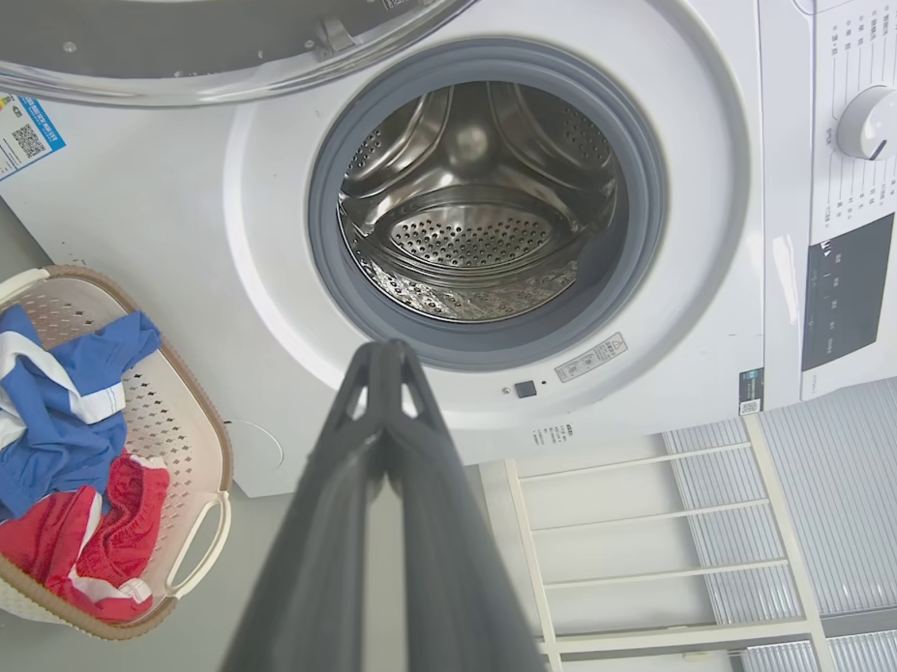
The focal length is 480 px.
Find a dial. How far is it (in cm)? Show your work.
Location: (875, 117)
Edges: (867, 159), (879, 86)
Size in the image = √((879 - 867)² + (159 - 86)²) = 74 px
Real size ≈ 5.7 cm
Distance from the camera = focal length · real size / size in the image = 480 · 5.7 / 74 = 37.0 cm
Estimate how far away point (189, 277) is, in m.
0.52
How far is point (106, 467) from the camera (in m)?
0.45
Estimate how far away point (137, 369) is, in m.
0.51
